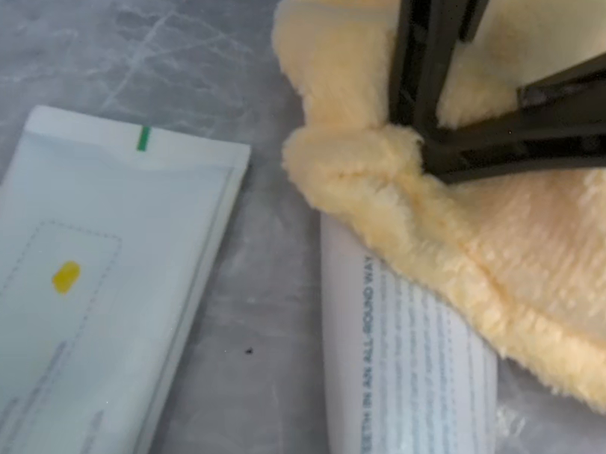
**Question:** What is the true 3D distance from the white toothpaste tube located at (x=406, y=402) to the surface at (x=357, y=294) (millimetres)?
**Answer:** 22 mm

**Question:** Quick check: how far is the surface at (x=437, y=204) from the surface at (x=22, y=428)?
Options: 89 mm | 37 mm | 57 mm
**Answer:** 89 mm

**Question:** When you look at this picture and think about how far things are from the camera, which would you say is nearer, the white toothpaste tube located at (x=406, y=402) or the surface at (x=133, y=379)?
Options: the white toothpaste tube located at (x=406, y=402) | the surface at (x=133, y=379)
**Answer:** the white toothpaste tube located at (x=406, y=402)

**Question:** Which is nearest the camera out of the surface at (x=75, y=250) and the surface at (x=343, y=316)?
Options: the surface at (x=343, y=316) | the surface at (x=75, y=250)
**Answer:** the surface at (x=343, y=316)

**Question:** What's the range from the camera to the surface at (x=414, y=340)?
Options: 201 mm | 93 mm
**Answer:** 93 mm

**Question:** For this image, determine the depth of the surface at (x=357, y=294).
Options: 99 mm | 59 mm
**Answer:** 99 mm

**Question:** What's the camera's distance to the surface at (x=437, y=204)?
Options: 19 mm | 57 mm | 33 mm | 101 mm
**Answer:** 101 mm

